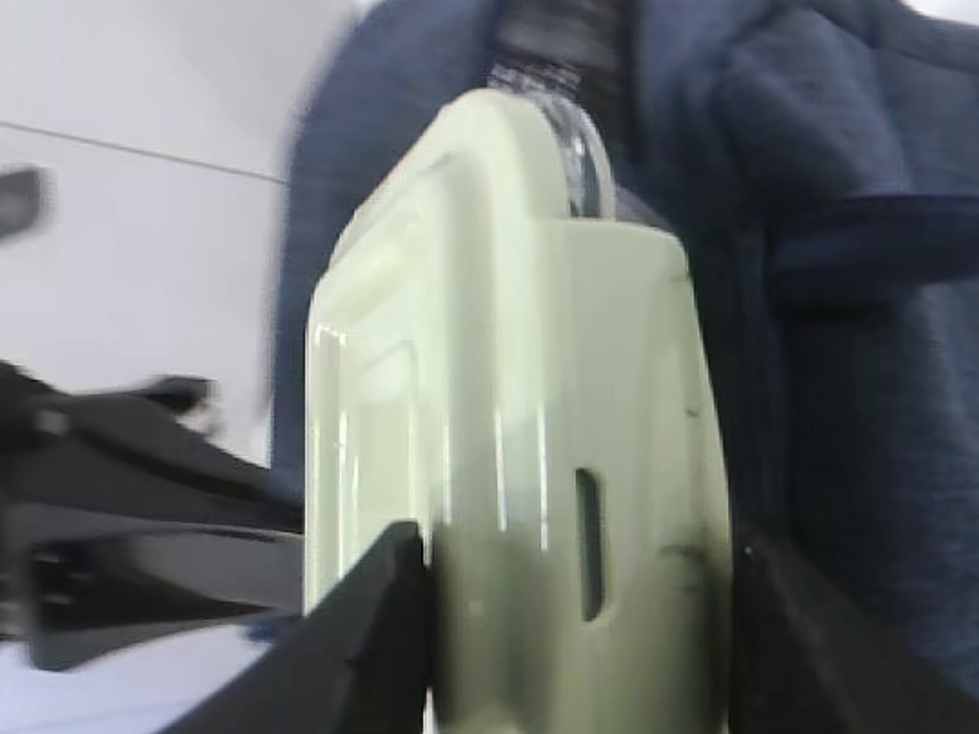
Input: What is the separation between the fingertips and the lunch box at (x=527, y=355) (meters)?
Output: about 0.036 m
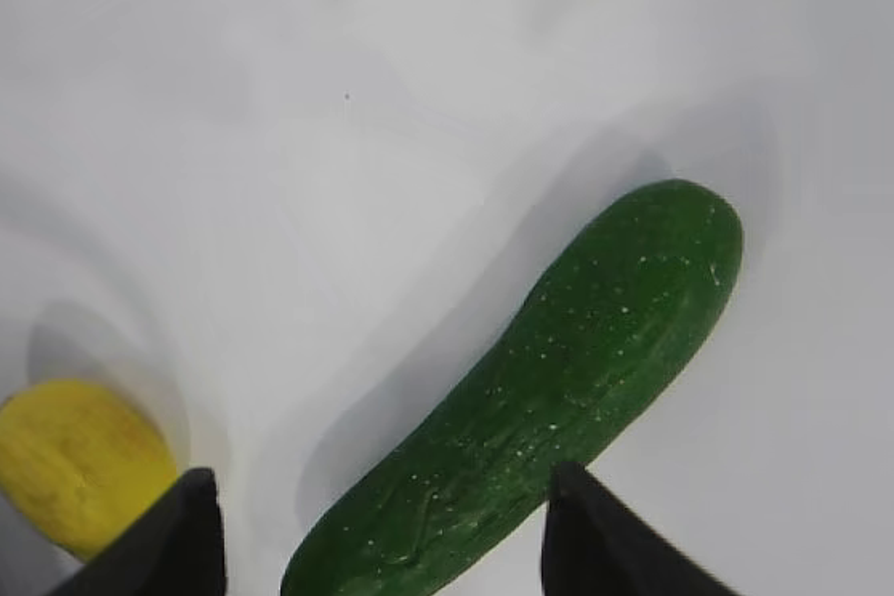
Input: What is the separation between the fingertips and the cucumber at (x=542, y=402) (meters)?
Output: about 0.103 m
